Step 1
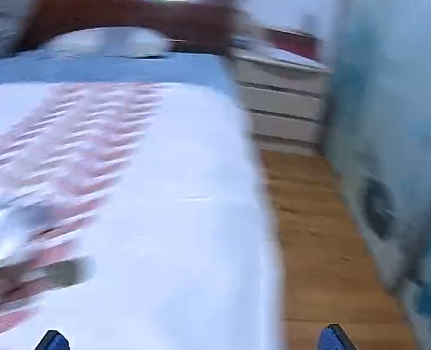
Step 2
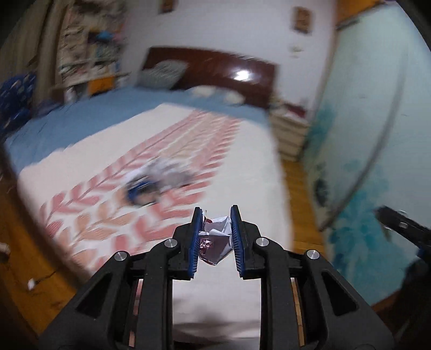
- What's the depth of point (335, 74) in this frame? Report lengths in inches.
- 49.4 inches
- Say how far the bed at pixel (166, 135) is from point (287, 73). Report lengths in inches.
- 71.8 inches
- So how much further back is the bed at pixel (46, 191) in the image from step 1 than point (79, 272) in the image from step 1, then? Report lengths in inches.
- 7.3 inches
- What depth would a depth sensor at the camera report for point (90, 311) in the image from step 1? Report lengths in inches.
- 14.0 inches
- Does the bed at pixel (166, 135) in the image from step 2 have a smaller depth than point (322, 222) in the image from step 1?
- yes
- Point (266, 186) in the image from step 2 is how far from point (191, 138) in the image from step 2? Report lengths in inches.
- 17.2 inches
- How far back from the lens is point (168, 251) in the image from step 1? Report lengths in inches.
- 18.9 inches
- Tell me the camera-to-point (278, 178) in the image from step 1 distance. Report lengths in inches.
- 73.5 inches
